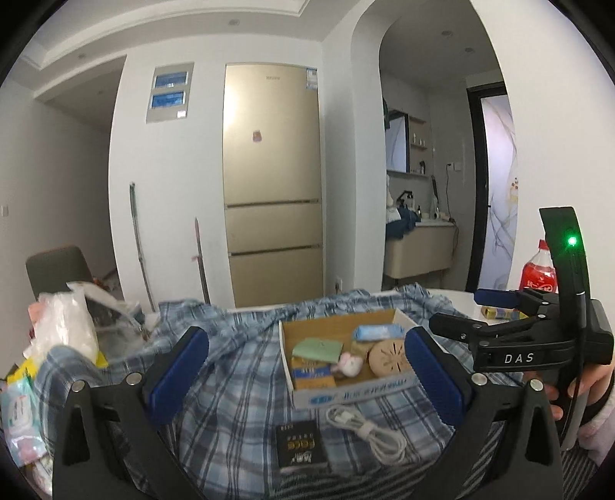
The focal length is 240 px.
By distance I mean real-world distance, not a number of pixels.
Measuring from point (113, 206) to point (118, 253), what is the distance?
355 millimetres

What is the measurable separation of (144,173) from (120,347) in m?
1.525

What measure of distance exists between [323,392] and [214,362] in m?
0.183

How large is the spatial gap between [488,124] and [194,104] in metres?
2.407

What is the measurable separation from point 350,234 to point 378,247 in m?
0.209

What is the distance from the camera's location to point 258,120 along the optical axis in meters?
1.043

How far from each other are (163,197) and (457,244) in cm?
253.3

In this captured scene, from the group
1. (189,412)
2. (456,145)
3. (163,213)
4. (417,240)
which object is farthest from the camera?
(456,145)

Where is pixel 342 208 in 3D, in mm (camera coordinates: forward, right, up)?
(1600, 240, 352)

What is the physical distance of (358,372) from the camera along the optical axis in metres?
0.313

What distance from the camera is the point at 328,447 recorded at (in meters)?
0.203

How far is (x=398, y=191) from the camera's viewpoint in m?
1.992

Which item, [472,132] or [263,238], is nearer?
[263,238]

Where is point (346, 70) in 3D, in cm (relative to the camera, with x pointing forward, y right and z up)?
(123.0, 27.1, 130.0)

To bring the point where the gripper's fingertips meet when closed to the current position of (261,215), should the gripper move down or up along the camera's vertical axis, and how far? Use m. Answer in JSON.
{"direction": "up", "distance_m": 0.260}

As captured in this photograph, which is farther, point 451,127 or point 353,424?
point 451,127

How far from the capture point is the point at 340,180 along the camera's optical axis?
157.0cm

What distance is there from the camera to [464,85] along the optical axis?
4.604 ft

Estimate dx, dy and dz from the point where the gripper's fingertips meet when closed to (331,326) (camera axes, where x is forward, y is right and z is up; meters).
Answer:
(0.308, 0.045, -0.093)

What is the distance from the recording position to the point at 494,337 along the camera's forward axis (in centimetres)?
11.5

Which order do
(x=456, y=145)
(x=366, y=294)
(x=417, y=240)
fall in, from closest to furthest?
(x=366, y=294) → (x=417, y=240) → (x=456, y=145)

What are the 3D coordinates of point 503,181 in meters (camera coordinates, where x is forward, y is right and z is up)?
(1.389, 1.646, 0.653)

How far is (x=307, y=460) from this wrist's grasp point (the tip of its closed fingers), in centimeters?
16.8

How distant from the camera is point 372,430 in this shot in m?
0.208

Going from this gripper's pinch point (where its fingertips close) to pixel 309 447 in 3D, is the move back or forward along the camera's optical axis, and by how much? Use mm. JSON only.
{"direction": "forward", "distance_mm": 56}

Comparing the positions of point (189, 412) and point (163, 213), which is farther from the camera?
point (163, 213)

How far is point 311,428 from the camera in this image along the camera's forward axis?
21.3 centimetres
